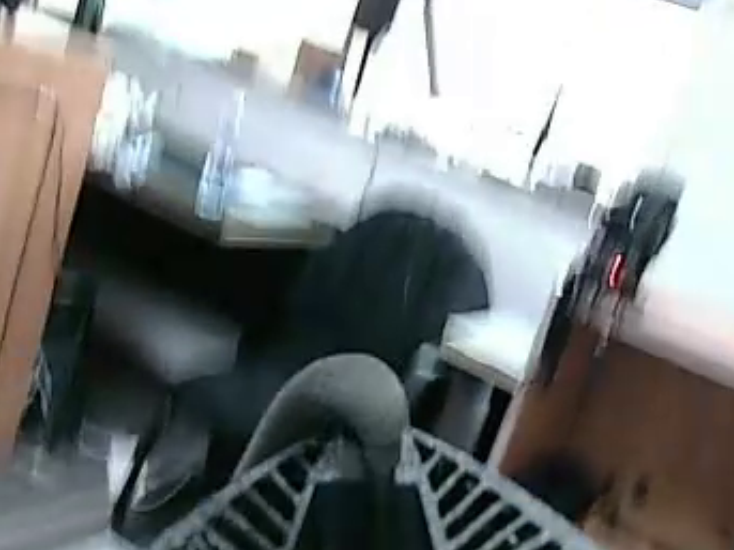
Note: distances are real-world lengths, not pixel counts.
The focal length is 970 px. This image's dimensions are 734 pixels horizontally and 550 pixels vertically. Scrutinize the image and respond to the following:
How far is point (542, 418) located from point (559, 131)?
0.812m

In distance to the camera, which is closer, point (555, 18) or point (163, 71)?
point (555, 18)

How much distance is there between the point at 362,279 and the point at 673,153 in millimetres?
630

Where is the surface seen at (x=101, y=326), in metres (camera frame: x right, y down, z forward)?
(-0.575, 0.112, 2.148)

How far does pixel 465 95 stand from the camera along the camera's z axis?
6.675ft

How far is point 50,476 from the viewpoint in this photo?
209.0cm

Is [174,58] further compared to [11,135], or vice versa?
[174,58]

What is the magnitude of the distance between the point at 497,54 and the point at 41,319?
107.0 cm

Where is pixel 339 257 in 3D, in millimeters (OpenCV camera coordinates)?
(-54, -33, 1895)

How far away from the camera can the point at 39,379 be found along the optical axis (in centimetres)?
215.1

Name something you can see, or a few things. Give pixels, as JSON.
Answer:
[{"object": "dark shirt", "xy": [328, 392]}]

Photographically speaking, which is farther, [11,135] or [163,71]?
[163,71]

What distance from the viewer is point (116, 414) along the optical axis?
2.232 meters

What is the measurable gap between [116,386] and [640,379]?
1300mm

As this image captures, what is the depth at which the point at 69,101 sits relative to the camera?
1879 millimetres

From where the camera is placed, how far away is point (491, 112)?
2006 millimetres

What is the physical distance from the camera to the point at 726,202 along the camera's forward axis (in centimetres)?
174.7

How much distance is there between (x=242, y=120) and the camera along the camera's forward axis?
231.5 cm
